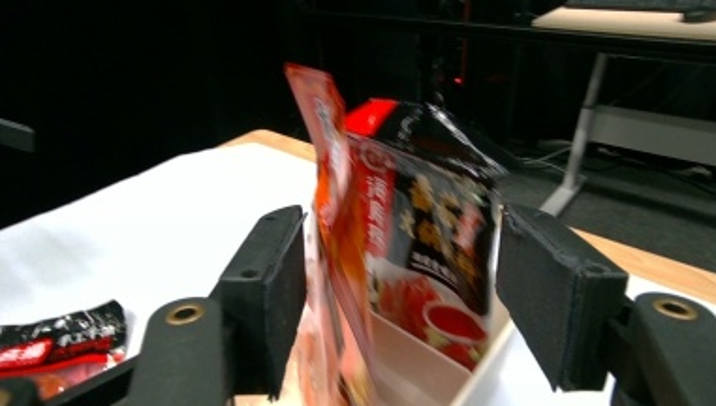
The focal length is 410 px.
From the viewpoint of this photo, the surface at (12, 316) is 0.4 metres away.
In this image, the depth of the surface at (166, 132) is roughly 1.4 metres.
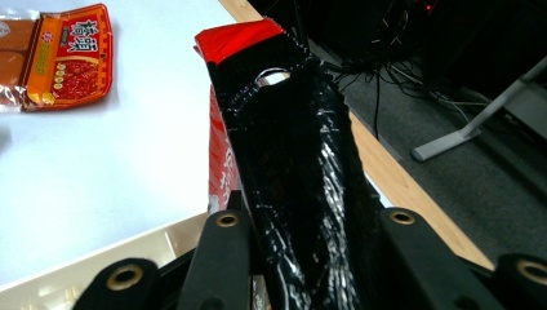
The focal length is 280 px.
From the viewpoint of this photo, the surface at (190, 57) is 0.4 metres away.
